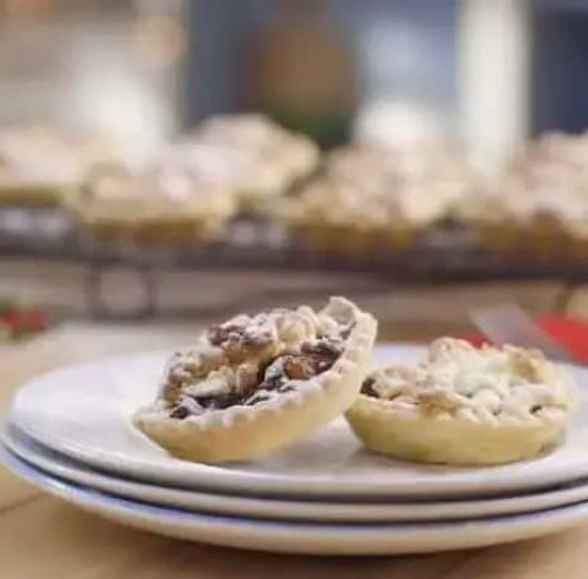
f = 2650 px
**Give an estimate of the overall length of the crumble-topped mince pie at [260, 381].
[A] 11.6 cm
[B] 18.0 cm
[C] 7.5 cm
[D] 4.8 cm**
C

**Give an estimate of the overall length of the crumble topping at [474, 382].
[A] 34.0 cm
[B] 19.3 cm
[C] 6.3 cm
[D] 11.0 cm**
C

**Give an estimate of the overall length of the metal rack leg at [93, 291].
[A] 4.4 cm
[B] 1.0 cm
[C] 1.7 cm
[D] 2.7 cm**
D

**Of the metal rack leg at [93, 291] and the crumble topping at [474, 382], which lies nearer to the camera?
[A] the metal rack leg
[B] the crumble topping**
B

